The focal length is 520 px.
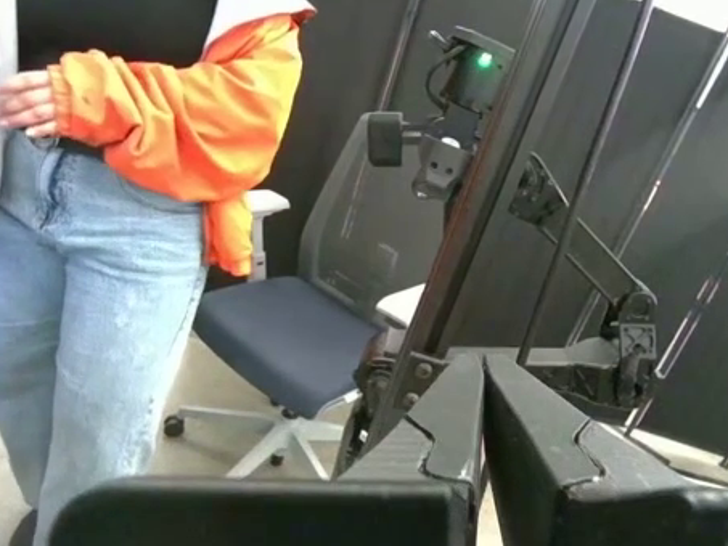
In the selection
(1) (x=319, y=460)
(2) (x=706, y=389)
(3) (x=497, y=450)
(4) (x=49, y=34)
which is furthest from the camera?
(2) (x=706, y=389)

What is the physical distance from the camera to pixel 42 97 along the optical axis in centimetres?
73.5

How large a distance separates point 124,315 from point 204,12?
19.60 inches

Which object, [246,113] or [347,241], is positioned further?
[347,241]

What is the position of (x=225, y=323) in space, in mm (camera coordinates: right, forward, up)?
(-345, 1362, -129)

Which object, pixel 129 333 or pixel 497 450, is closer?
pixel 497 450

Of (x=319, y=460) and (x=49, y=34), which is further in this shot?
(x=319, y=460)

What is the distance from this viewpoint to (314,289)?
5.547 ft

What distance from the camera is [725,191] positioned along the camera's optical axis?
1848mm

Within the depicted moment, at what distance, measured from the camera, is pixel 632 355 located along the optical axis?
20.38 inches

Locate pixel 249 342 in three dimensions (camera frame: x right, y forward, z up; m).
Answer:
(-0.275, 1.314, -0.172)

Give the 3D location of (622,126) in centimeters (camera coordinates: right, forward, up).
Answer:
(94.0, 179.7, 53.5)

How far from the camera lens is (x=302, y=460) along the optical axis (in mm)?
1532

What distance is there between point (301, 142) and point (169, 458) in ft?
3.42

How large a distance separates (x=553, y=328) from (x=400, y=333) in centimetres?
175.4

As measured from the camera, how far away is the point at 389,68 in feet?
5.40

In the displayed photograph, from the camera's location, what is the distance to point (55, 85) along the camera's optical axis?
2.411 feet

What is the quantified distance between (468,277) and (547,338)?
72.89 inches

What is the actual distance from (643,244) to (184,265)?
173.6cm

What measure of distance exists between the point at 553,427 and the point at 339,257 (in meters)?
1.59

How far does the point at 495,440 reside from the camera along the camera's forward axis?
8.3 centimetres

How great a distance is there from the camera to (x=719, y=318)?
6.625ft

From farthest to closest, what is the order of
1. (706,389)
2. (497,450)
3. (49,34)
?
(706,389) > (49,34) > (497,450)
